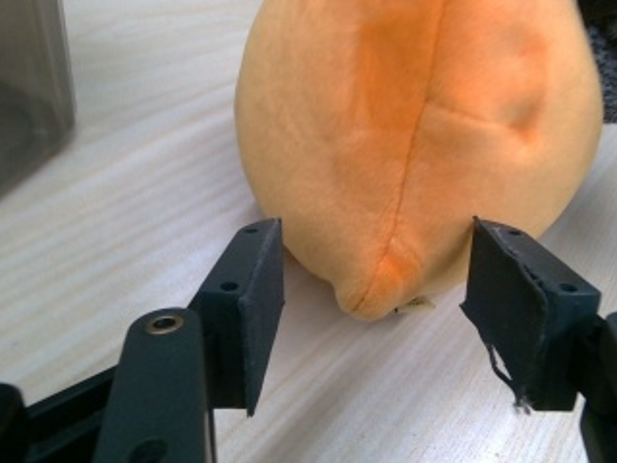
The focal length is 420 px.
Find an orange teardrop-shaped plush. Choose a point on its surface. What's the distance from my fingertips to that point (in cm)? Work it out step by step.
Where the fingertips would meet: pixel (377, 259), depth ~ 11.4 cm
Orange teardrop-shaped plush: pixel (419, 103), depth ~ 10.6 cm
Ahead = object depth - fingertip depth = 10.6 - 11.4 = -0.8 cm
Right of the fingertips ~ 1.0 cm
Down from the fingertips ~ -4.0 cm
Total distance = sqrt(ahead**2 + right**2 + down**2) = sqrt((-0.8)**2 + 1.0**2 + (-4.0)**2) = 4.2 cm
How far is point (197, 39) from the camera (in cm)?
24.7
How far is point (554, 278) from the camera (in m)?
0.075
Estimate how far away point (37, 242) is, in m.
0.145
